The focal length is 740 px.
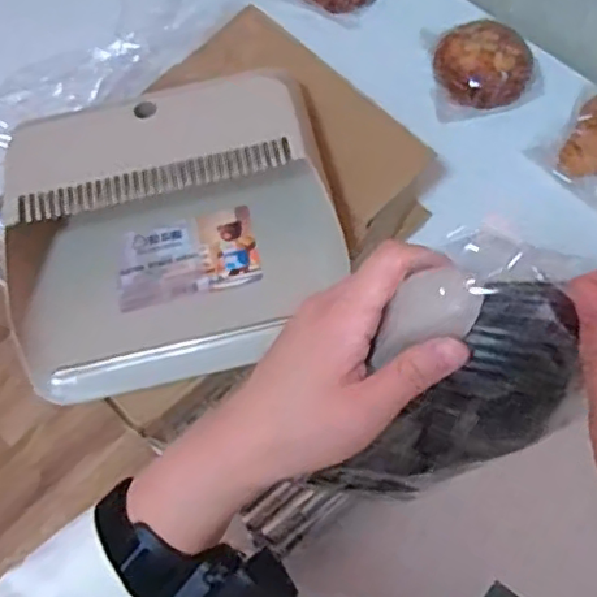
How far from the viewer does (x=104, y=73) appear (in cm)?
80.7

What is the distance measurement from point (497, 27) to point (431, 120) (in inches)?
4.71

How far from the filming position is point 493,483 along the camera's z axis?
2.059 ft

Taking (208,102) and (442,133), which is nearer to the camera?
(208,102)

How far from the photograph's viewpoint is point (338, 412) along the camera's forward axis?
0.322 m

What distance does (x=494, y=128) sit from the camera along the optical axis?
0.787m

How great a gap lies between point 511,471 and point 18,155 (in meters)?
0.480

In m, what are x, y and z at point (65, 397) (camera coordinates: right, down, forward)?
(-0.185, 0.078, 0.599)

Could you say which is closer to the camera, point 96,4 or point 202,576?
point 202,576

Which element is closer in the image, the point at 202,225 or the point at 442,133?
the point at 202,225

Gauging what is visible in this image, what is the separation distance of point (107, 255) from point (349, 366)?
1.202ft

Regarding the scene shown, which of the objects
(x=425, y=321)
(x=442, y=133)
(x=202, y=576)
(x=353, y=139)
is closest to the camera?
(x=425, y=321)

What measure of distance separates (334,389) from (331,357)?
1.4 centimetres

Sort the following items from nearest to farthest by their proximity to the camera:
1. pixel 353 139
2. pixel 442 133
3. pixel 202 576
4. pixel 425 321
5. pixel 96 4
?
pixel 425 321 < pixel 202 576 < pixel 353 139 < pixel 442 133 < pixel 96 4

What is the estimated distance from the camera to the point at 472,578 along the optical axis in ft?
2.041

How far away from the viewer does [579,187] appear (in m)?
0.750

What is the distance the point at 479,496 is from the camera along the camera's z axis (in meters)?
0.629

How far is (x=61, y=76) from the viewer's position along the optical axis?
81.2 cm

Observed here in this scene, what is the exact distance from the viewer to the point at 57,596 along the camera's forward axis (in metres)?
0.332

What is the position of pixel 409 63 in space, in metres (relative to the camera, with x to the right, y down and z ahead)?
(0.126, -0.268, 0.838)

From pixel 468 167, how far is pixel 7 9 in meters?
0.641

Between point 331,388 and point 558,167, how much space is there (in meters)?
0.529

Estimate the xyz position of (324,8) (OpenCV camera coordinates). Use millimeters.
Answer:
(30, -335, 852)
